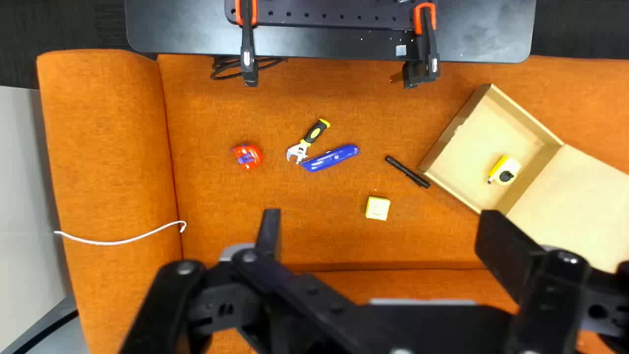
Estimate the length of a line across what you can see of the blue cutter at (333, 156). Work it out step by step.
Real size ≈ 13.5 cm
Edge pixels: (305, 169), (357, 147)
Size in pixels = √((357 − 305)² + (169 − 147)²) = 56 px
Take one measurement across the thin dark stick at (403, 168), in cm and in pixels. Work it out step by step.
Real size ≈ 13.3 cm
Edge pixels: (386, 155), (428, 188)
Size in pixels = √((428 − 386)² + (188 − 155)²) = 53 px
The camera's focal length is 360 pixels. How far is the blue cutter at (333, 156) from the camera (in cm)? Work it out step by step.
Depth = focal length × real size / size in pixels = 360 × 13.5 / 56 = 86.8 cm
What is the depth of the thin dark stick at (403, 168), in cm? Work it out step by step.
Depth = focal length × real size / size in pixels = 360 × 13.3 / 53 = 90.3 cm
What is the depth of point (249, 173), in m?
0.880
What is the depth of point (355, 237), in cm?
93.2
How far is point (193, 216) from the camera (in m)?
0.903
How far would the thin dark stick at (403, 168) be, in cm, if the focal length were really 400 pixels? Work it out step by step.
Depth = focal length × real size / size in pixels = 400 × 13.3 / 53 = 100.4 cm
